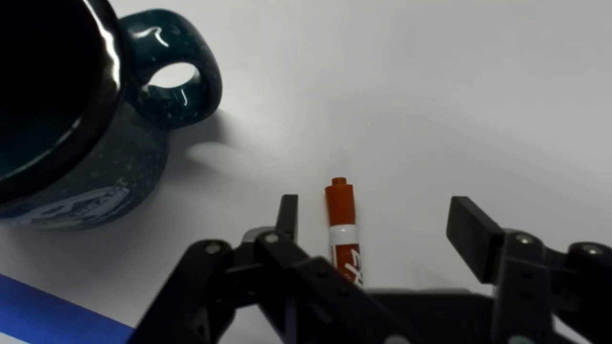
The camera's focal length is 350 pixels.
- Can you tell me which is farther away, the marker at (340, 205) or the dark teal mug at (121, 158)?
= marker
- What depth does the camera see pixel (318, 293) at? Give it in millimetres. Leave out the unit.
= 86
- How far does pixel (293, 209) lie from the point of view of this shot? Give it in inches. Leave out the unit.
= 5.7
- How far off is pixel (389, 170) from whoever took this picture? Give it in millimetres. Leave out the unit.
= 228
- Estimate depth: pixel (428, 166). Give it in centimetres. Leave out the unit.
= 23.3
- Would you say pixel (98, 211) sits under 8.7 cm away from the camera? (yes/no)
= no
